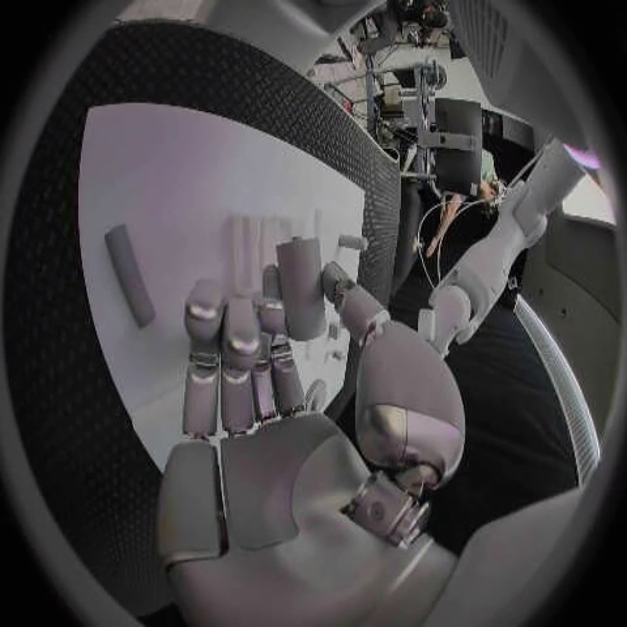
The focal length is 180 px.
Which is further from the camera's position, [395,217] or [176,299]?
[395,217]

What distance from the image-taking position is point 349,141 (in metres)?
0.23

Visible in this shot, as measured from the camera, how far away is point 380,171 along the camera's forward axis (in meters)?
0.36

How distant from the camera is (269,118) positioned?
12.6cm

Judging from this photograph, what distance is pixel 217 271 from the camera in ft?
0.42

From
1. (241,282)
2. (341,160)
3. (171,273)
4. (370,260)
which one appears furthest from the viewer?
(370,260)

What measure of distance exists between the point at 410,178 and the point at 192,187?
4.317ft

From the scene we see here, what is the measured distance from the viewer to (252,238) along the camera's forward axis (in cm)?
14.8

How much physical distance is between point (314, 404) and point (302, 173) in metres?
0.29

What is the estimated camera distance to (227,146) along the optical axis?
0.11m

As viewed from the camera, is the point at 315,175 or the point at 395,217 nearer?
the point at 315,175

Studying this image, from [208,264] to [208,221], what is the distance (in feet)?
0.09

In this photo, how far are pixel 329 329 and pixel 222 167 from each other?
23.1cm

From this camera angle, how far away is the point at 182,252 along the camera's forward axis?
0.10m

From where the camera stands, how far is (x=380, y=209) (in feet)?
1.33

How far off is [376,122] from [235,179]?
1.26 meters

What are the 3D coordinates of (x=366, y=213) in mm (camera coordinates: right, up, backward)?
(121, 166, -335)

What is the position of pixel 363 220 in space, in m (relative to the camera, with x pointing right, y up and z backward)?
(0.112, 0.151, -0.330)

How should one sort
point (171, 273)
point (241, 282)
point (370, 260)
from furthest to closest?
point (370, 260), point (241, 282), point (171, 273)

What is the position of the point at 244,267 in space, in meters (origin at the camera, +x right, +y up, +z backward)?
(-0.057, 0.032, -0.149)

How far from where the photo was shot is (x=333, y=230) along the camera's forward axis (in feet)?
0.79

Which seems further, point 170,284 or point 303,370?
point 303,370

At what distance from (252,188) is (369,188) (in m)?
0.29
